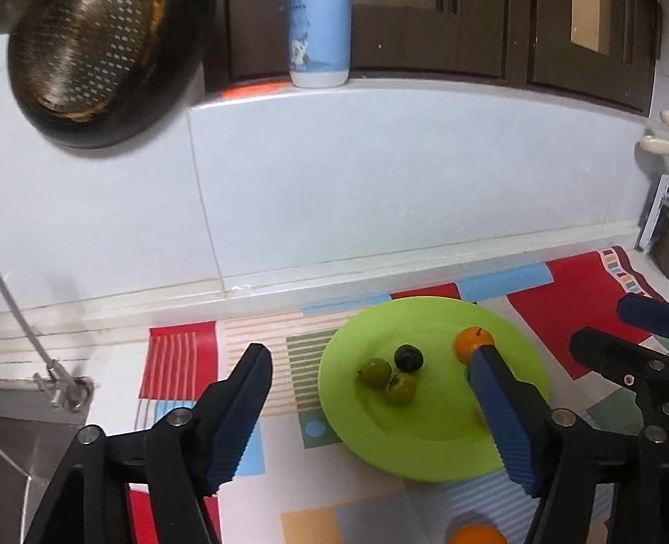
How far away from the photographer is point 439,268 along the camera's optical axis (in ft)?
1.328

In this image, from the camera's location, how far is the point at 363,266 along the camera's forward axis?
39.8 cm

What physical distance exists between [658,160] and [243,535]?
0.797 metres

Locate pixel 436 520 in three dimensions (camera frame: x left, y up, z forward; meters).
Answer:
(-0.071, -0.190, 0.201)

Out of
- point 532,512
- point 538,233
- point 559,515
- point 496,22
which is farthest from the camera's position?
point 538,233

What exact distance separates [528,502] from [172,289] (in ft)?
1.358

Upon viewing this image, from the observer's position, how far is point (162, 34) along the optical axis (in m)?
0.192

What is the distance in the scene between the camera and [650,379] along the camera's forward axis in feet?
0.262

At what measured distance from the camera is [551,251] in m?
0.431

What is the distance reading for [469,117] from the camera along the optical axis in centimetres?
31.6

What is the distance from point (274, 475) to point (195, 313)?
0.672 feet

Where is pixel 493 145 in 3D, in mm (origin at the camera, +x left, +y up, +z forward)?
(-177, 143, 340)

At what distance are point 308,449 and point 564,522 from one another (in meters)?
0.256

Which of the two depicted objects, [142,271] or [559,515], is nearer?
[559,515]

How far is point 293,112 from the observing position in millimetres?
289

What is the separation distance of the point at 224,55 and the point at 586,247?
57.5 cm

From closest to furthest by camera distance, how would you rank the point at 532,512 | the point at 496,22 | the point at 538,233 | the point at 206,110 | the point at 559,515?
the point at 559,515, the point at 532,512, the point at 206,110, the point at 496,22, the point at 538,233

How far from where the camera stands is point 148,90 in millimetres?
222

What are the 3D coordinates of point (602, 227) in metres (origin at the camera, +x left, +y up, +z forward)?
(-0.450, 0.073, 0.447)

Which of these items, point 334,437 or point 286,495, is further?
point 334,437

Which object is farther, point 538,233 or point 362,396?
point 538,233

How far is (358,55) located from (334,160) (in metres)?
0.132

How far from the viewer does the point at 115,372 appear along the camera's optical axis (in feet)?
1.104
